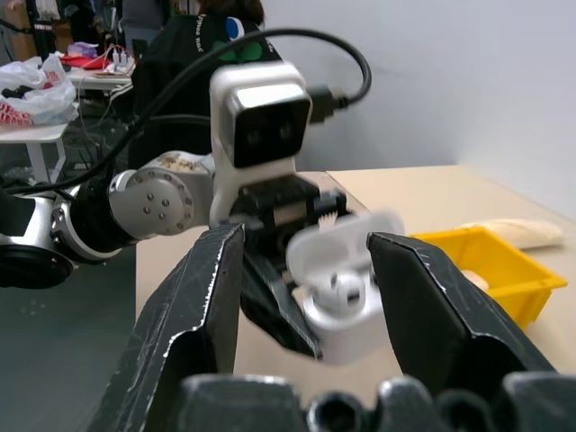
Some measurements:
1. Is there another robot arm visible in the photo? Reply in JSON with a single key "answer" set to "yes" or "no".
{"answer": "yes"}
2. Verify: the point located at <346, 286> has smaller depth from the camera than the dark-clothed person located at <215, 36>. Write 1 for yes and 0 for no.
1
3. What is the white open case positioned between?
The two black gripper fingers in the foreground
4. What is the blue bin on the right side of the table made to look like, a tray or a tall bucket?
The bin on the right is yellow, not blue, and it looks like a shallow tray.
